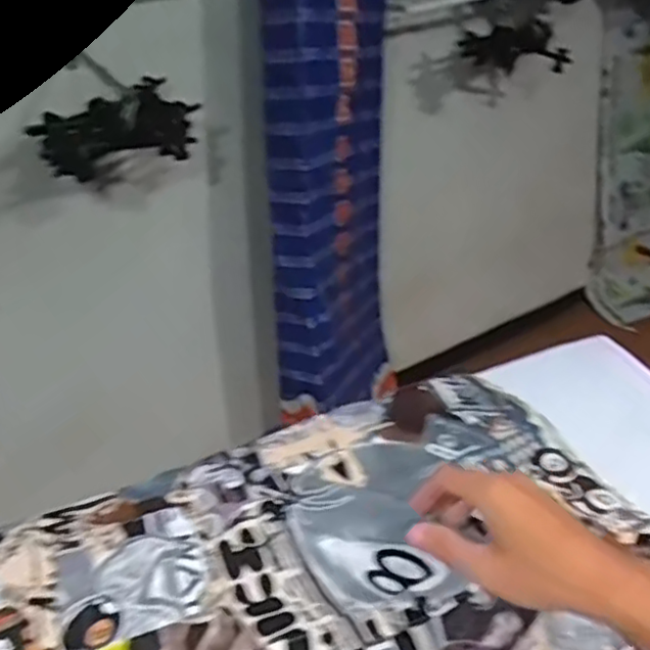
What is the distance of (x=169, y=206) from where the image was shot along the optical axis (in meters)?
1.62

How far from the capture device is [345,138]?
1.57 metres

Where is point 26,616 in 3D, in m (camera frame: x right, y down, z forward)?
(-0.233, 0.228, 0.531)

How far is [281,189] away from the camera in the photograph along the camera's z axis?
149.1cm

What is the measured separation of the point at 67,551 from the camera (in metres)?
0.57

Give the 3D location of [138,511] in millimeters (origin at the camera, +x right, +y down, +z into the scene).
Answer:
(-167, 167, 608)

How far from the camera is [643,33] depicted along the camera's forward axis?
7.292 ft

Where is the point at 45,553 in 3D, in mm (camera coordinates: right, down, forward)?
(-236, 193, 574)

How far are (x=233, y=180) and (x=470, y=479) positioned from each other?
4.329ft

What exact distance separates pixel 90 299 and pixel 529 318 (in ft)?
5.06

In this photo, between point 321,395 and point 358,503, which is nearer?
point 358,503

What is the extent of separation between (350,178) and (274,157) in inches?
8.34

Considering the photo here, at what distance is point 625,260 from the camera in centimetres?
247.9

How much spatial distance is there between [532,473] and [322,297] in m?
0.98

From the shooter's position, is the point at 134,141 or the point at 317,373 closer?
the point at 134,141

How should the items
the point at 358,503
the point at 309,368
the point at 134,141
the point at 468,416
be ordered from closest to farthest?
the point at 358,503, the point at 468,416, the point at 134,141, the point at 309,368

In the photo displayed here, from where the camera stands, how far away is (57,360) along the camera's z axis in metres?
1.60

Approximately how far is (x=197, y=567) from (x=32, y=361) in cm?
116.7

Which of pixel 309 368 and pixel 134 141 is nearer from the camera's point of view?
pixel 134 141

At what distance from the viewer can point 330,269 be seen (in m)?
1.66

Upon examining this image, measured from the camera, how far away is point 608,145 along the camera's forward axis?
7.497 ft

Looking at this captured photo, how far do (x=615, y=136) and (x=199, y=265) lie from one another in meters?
1.52

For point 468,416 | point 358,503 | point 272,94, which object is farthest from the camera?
point 272,94
